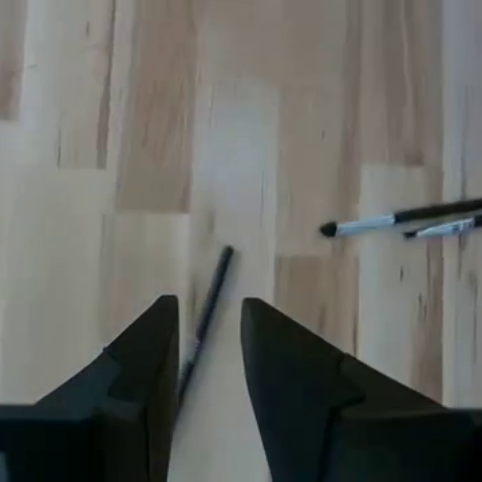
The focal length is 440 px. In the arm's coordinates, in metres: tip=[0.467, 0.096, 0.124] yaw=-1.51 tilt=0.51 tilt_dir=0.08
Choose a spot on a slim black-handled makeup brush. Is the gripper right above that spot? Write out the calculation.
Slim black-handled makeup brush: pixel (332, 229)
Spot straight below the gripper: (201, 318)
Offset right in the picture ~ 0.068 m
Offset up in the picture ~ 0.044 m
Picture right, in the arm's axes = (cos(yaw), sin(yaw)) = (cos(-1.51), sin(-1.51)) = (0.061, -0.998)
Picture up, in the arm's axes = (-sin(yaw), cos(yaw)) = (0.998, 0.061)
Move = offset right * picture right + offset up * picture up = 0.068 * (0.061, -0.998) + 0.044 * (0.998, 0.061) = (0.048, -0.065) m
Target = tip + move = (0.467, 0.096) + (0.048, -0.065) = (0.515, 0.031) m
Distance to move = sqrt(0.048**2 + (-0.065)**2) = 0.081 m
Lined up (within 0.02 m)? 0.081 >= 0.02, so no
